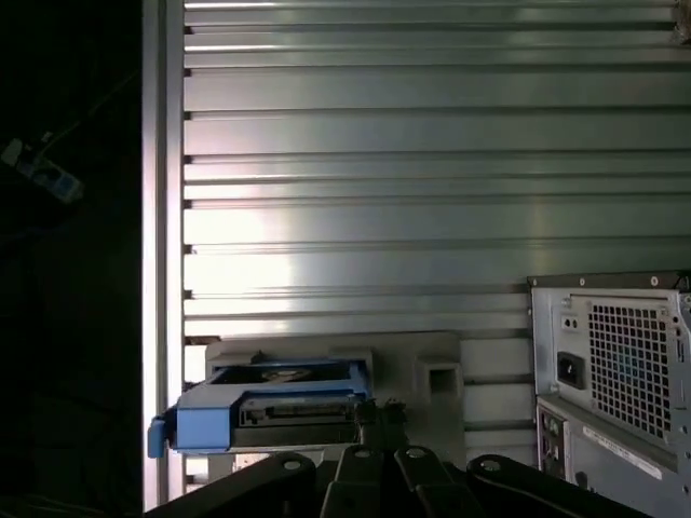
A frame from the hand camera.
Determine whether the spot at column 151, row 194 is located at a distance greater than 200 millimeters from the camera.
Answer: yes
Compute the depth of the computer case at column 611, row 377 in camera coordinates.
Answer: 278 millimeters
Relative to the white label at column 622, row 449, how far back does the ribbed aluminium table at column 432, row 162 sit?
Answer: 128 millimeters
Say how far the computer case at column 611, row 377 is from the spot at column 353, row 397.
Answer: 176 millimeters
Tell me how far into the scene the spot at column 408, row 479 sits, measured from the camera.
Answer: 101 millimeters
